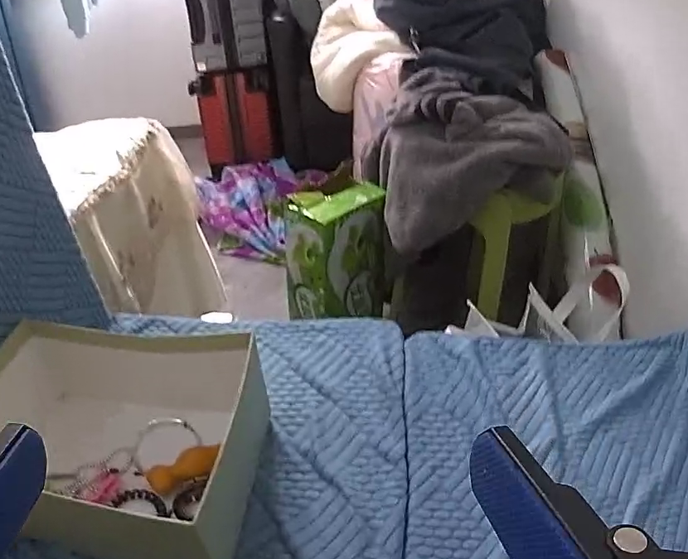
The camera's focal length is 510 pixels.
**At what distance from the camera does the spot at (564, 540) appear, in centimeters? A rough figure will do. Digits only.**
7

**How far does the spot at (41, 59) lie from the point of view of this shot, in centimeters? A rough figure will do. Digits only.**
200

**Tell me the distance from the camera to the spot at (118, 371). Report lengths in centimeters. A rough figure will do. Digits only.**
44

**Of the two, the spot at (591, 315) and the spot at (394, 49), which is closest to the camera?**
spot at (591, 315)

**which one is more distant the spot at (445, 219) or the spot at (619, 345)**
spot at (445, 219)

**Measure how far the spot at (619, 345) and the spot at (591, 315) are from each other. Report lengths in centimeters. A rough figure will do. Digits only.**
30

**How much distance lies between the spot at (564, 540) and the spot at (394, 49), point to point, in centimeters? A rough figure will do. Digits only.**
114

